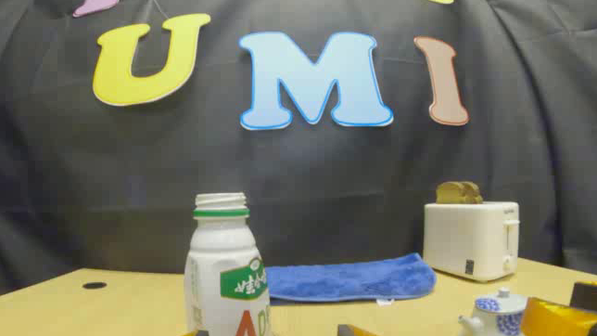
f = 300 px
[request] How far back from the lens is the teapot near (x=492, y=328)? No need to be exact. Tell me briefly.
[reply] The depth of the teapot near (x=492, y=328) is 20 cm.
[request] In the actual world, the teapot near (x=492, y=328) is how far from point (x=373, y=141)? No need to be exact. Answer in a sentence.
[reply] The distance from the teapot near (x=492, y=328) to point (x=373, y=141) is 59 cm.
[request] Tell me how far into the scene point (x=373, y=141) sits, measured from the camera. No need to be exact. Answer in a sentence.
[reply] Relative to the camera, point (x=373, y=141) sits at a depth of 74 cm.
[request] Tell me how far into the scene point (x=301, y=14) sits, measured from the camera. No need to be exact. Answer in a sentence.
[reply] As far as I can tell, point (x=301, y=14) is 79 cm from the camera.
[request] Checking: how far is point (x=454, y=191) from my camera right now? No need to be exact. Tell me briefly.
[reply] The camera depth at point (x=454, y=191) is 63 cm.
